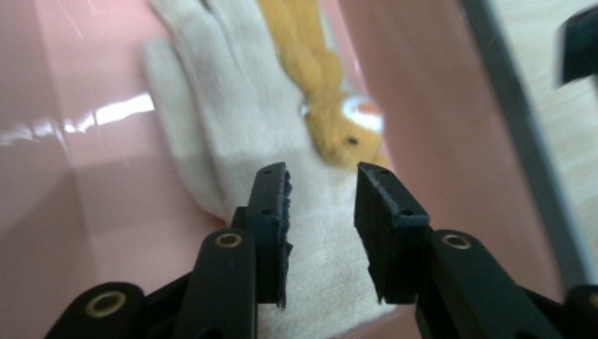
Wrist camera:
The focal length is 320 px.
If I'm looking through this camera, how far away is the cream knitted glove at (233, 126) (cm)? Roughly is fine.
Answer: Approximately 13cm.
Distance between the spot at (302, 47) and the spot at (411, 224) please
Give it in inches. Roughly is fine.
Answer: I get 5in.
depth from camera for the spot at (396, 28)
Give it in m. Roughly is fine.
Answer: Looks like 0.18m.
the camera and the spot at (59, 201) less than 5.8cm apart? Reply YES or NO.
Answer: NO.
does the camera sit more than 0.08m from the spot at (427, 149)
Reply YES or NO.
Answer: YES.
